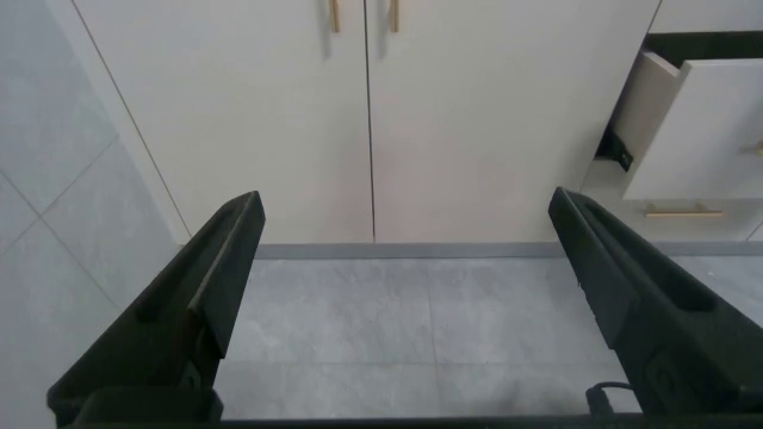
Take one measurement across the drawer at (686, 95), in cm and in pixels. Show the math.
Actual size ~ 26.1 cm
Opposite edges: (686, 35), (686, 198)
Size in the image = 198 - 35 = 163 px
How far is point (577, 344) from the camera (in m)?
0.812
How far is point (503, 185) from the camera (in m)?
0.767
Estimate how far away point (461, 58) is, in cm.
58.7
